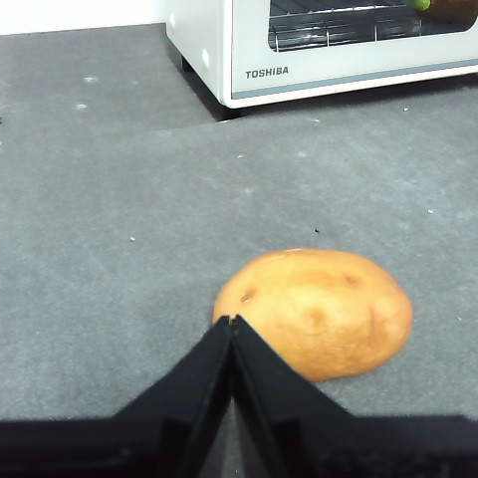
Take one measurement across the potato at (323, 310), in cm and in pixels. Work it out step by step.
Real size ~ 7.8 cm
Endpoints: (246, 264), (394, 353)
Size in pixels = sqrt((394 - 246)**2 + (353 - 264)**2) = 173 px
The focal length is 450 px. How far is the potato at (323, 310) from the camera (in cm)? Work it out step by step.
Distance from the camera = focal length * real size / size in pixels = 450 * 7.8 / 173 = 20.3 cm
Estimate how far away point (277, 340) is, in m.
0.193
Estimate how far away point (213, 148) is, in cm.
40.3
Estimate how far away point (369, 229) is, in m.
0.320
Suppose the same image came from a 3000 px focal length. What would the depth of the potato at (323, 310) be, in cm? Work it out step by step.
Distance from the camera = focal length * real size / size in pixels = 3000 * 7.8 / 173 = 135.3 cm
